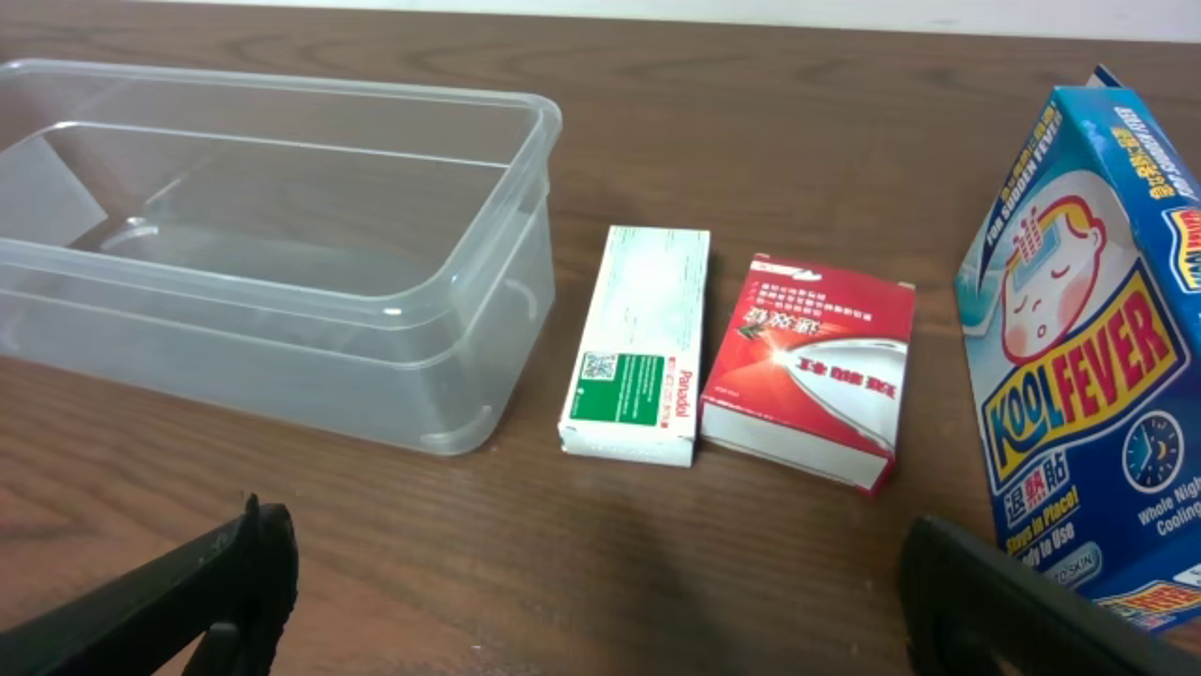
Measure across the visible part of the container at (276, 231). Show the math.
Real size: about 15.8 cm
Edges: (259, 412), (284, 77)
Apparent size = sqrt((284 - 259)^2 + (412 - 77)^2) = 336 px
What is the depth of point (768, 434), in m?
0.226
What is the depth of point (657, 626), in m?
0.203
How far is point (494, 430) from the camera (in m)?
0.260
